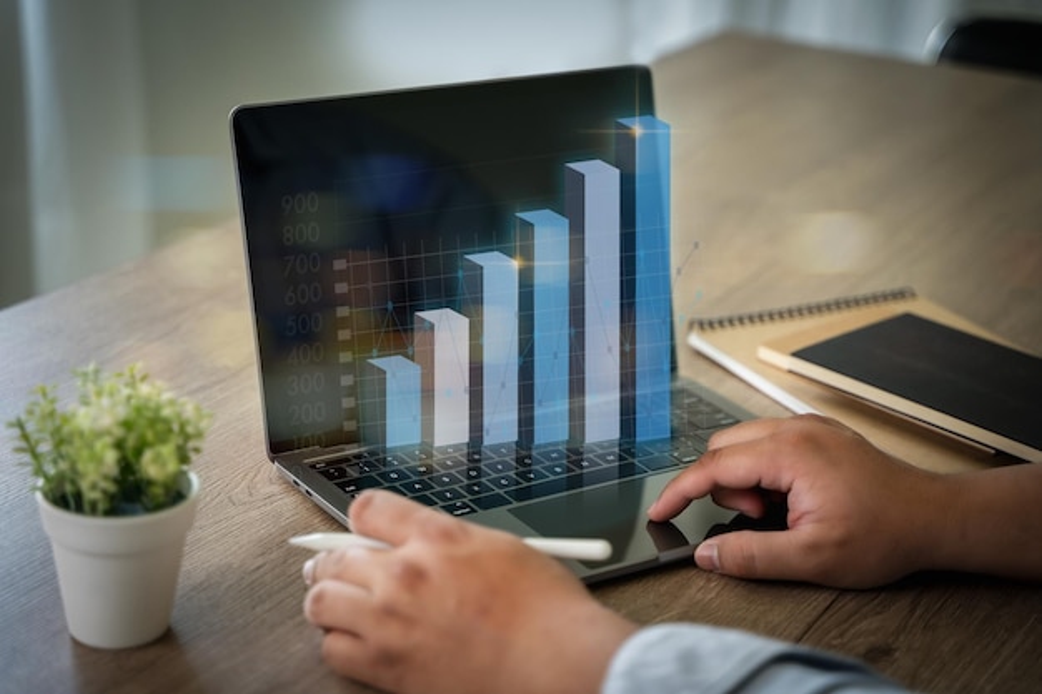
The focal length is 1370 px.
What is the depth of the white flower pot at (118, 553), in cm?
77.8
